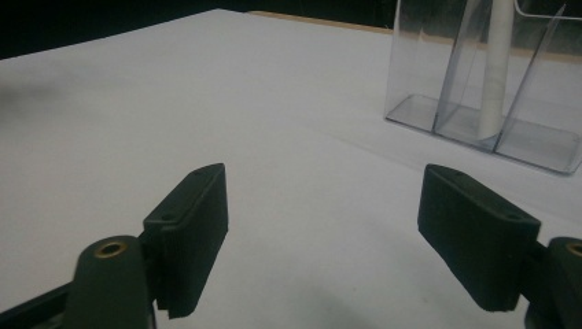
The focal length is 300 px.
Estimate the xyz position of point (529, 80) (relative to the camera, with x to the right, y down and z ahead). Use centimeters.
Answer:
(13.2, -4.7, 16.4)

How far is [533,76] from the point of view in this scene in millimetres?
162

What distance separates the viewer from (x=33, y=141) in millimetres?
250

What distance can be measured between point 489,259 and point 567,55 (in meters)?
0.146

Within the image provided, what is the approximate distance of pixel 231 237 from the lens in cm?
15.8

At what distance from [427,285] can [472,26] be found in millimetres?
145

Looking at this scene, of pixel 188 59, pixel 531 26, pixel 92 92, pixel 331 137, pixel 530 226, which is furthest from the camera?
pixel 188 59

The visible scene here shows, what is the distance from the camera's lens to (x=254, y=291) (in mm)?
133

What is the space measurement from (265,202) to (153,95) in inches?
8.37

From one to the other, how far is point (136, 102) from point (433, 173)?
0.984ft

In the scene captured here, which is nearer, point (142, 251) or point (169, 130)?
point (142, 251)

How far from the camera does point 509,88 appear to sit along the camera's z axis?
0.172 metres

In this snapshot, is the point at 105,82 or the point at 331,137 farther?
the point at 105,82

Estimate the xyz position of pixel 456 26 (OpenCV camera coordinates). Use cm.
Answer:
(9.9, -8.2, 17.6)

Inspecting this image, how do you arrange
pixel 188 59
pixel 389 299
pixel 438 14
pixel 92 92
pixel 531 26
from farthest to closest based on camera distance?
pixel 188 59, pixel 92 92, pixel 438 14, pixel 531 26, pixel 389 299

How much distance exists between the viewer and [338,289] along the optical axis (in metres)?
0.132

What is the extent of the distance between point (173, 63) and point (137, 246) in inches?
15.07

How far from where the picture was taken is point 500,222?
0.212 ft

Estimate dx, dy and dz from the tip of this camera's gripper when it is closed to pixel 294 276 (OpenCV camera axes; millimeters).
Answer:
(-7, 45, 26)

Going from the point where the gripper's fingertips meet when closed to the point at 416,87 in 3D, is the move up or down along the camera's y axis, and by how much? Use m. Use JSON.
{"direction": "up", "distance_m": 0.062}

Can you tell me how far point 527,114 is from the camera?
0.173 meters

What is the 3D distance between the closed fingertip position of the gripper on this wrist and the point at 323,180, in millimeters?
79

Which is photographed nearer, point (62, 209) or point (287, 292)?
point (287, 292)

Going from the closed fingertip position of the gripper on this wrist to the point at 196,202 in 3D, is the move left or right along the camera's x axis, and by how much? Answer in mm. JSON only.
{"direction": "left", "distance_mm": 32}

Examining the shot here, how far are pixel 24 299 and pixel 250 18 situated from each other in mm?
573

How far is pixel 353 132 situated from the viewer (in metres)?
0.233

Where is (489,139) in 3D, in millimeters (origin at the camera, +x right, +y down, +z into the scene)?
(131, -17, 195)
